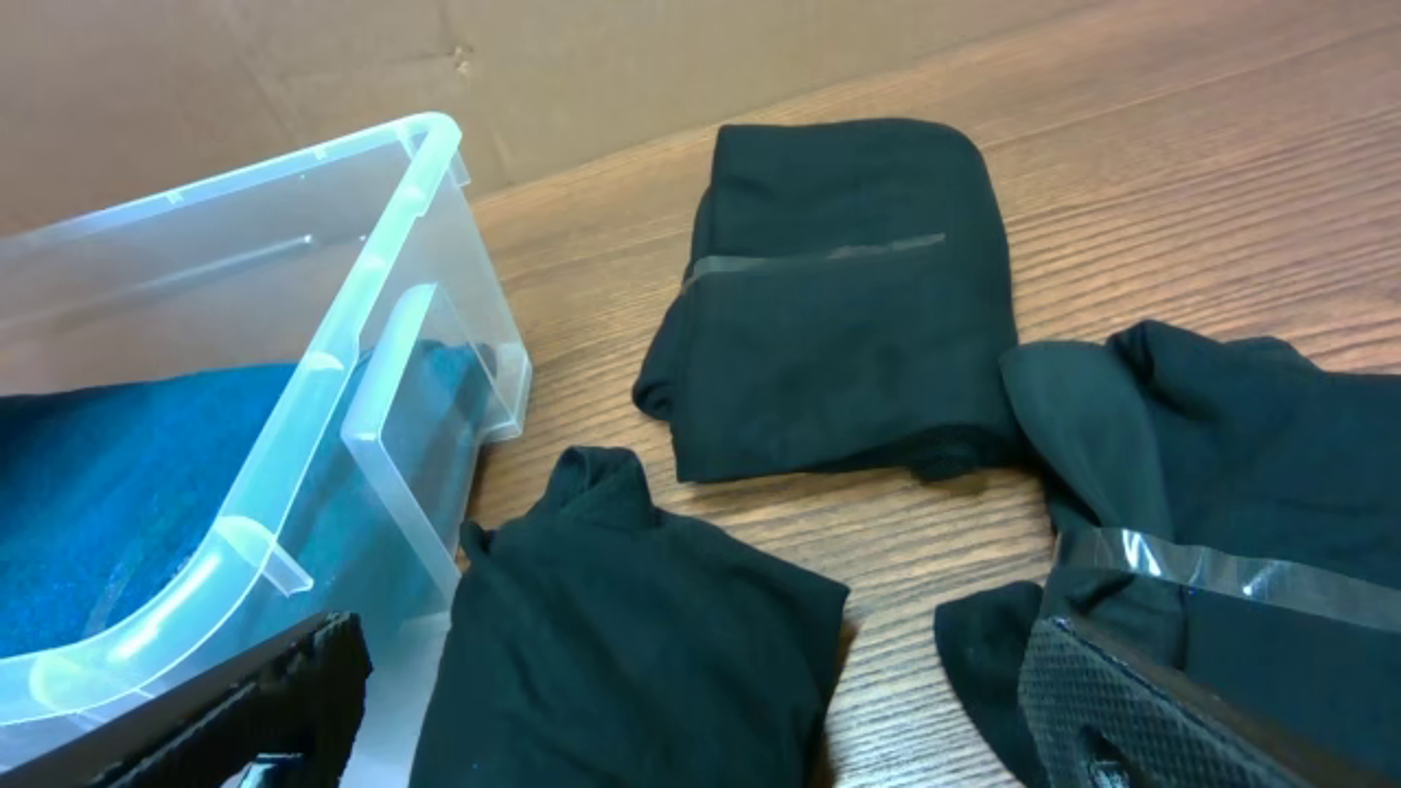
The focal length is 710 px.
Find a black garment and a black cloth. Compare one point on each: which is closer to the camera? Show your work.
Black garment: pixel (640, 666), depth ≈ 20.4 cm
Black cloth: pixel (839, 329), depth ≈ 29.7 cm
Depths: 20.4 < 29.7
Closer to the camera: black garment
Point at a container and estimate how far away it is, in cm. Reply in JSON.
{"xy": [298, 270], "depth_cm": 37.4}
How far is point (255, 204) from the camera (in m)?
0.35
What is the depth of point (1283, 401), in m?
0.21
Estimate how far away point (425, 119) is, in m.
0.32
